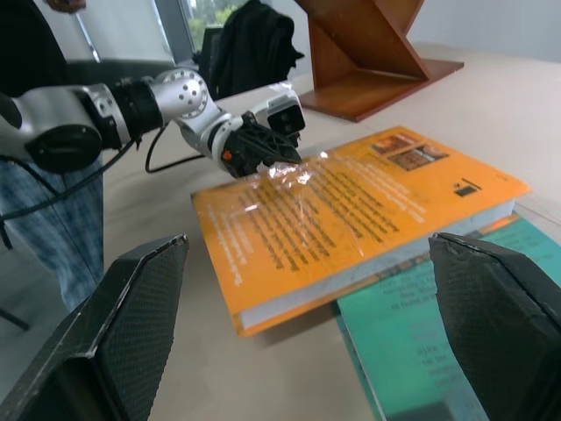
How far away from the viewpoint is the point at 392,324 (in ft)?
0.687

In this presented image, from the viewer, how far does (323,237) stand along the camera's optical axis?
241 millimetres

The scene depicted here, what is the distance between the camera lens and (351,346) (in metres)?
0.235

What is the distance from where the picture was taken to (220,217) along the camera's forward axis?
0.933 ft

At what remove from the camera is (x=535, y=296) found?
0.205ft

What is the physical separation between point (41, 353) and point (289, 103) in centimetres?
36.5

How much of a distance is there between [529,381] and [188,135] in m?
0.410

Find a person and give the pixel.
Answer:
(52, 238)

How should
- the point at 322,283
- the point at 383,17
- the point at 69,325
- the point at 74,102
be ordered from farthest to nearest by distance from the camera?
the point at 383,17, the point at 74,102, the point at 322,283, the point at 69,325

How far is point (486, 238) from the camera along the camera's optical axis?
0.812ft

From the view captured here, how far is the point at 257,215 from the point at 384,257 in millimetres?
105

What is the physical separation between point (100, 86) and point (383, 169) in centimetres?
30.1

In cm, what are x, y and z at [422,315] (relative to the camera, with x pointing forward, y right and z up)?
(21.1, 9.0, -6.4)

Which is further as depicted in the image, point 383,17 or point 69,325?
point 383,17

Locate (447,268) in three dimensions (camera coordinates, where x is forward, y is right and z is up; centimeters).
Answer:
(9.1, 4.5, -1.5)

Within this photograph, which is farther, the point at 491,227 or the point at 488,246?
the point at 491,227

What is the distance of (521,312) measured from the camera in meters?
0.062

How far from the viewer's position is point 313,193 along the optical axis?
288 millimetres
